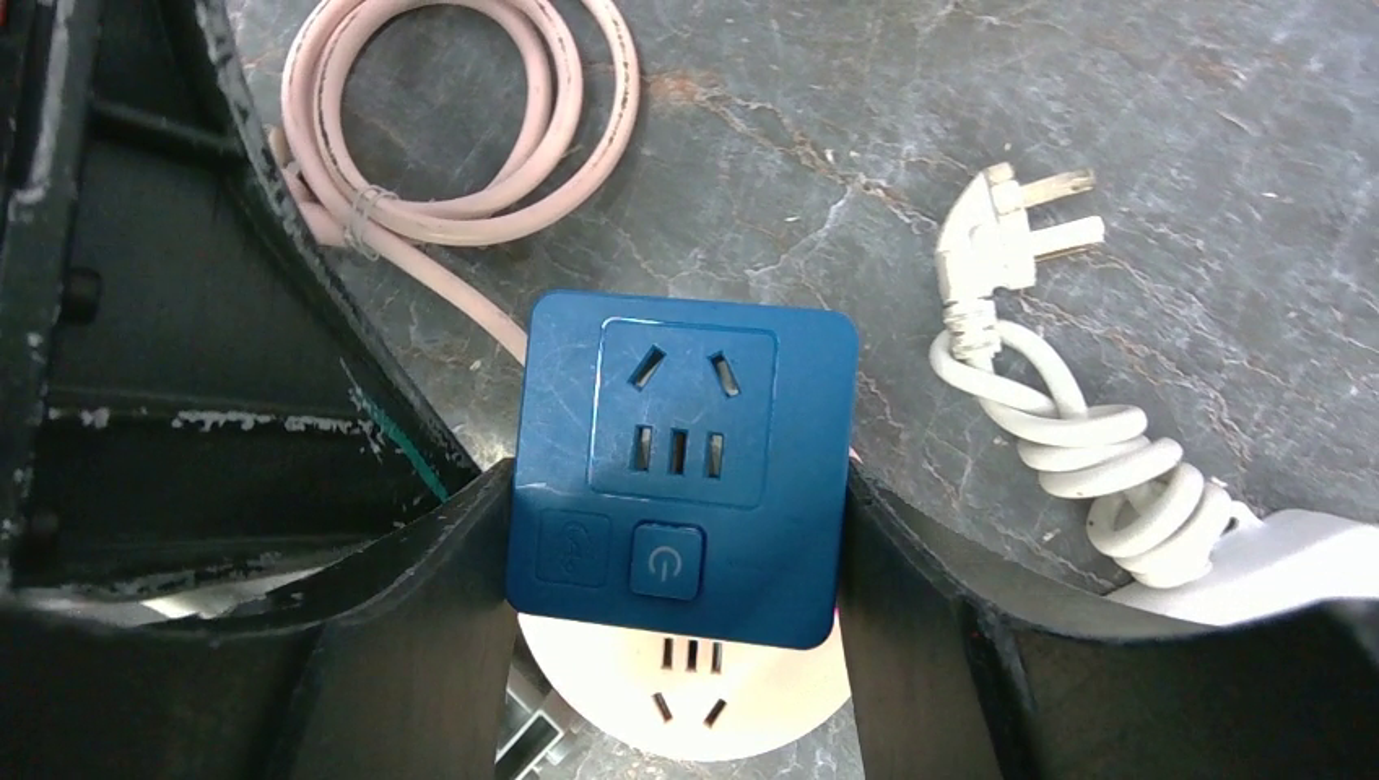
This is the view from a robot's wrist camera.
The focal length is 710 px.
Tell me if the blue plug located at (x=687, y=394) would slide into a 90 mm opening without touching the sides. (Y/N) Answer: Y.
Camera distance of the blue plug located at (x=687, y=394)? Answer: About 12.4 cm.
